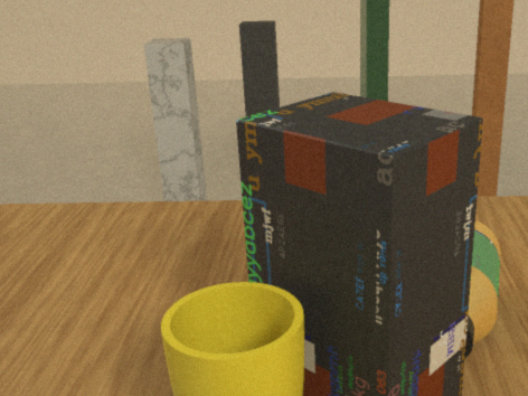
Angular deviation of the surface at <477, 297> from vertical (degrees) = 38°
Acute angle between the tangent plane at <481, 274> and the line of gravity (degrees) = 53°
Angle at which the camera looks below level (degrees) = 22°
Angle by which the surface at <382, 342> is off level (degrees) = 90°
